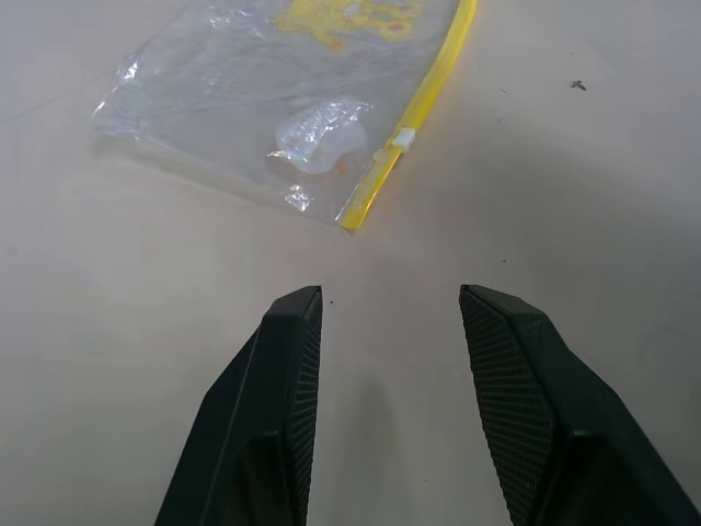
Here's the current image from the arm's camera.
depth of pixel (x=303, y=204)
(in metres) 0.182
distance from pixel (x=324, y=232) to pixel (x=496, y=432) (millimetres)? 110
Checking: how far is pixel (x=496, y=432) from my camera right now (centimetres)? 7.9
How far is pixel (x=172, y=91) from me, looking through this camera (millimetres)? 224
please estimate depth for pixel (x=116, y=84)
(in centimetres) 22.9
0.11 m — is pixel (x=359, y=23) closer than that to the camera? no
